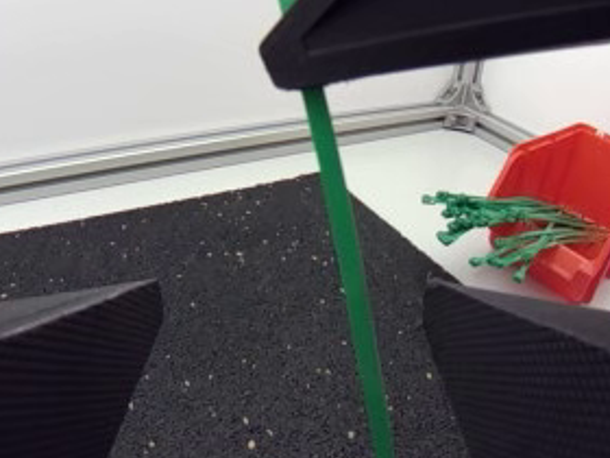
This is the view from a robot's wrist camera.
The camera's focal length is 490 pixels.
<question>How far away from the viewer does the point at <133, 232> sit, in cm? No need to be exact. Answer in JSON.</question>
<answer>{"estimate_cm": 48}</answer>
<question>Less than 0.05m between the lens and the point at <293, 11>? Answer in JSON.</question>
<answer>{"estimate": false}</answer>
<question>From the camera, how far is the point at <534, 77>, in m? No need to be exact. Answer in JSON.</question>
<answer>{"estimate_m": 0.73}</answer>
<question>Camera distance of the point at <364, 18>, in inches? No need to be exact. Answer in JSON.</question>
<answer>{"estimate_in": 3}</answer>
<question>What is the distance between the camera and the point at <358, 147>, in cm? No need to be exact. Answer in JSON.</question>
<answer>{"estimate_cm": 74}</answer>
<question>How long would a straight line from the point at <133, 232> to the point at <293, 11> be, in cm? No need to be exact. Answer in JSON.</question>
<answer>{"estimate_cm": 43}</answer>
